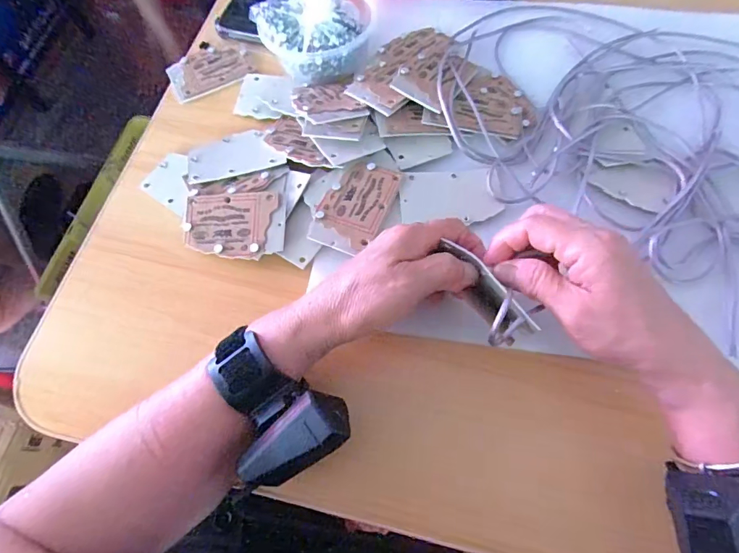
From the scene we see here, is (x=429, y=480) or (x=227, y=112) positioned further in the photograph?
(x=227, y=112)

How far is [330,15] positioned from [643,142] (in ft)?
0.977

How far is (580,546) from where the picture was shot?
27.8 centimetres

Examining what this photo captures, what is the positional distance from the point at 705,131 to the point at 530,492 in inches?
13.28

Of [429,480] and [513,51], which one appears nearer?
[429,480]

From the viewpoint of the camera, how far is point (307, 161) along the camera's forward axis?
0.374 metres

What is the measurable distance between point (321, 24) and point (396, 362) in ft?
1.001

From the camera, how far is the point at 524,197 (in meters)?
0.360

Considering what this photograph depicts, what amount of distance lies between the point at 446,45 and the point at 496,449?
36.6 centimetres

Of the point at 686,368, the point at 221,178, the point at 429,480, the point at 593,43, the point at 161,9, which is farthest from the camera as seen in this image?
the point at 161,9

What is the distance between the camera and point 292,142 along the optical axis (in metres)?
0.386

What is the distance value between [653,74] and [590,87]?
0.061m

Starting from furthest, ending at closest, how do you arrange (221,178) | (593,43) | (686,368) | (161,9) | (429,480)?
(161,9)
(593,43)
(221,178)
(429,480)
(686,368)

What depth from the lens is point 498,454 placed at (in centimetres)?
31.7

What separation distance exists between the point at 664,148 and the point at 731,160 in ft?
0.169

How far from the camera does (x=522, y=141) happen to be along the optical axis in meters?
0.378

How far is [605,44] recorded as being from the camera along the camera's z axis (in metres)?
0.417

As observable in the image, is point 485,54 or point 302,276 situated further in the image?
point 485,54

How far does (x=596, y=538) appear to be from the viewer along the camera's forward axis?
0.900 ft

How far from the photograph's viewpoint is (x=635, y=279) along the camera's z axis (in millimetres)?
230

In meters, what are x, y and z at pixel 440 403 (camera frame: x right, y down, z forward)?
(0.054, 0.097, 0.333)

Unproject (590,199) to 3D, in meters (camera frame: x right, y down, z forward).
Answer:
(0.182, -0.063, 0.357)

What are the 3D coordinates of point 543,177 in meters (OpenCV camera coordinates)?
(0.144, -0.082, 0.361)
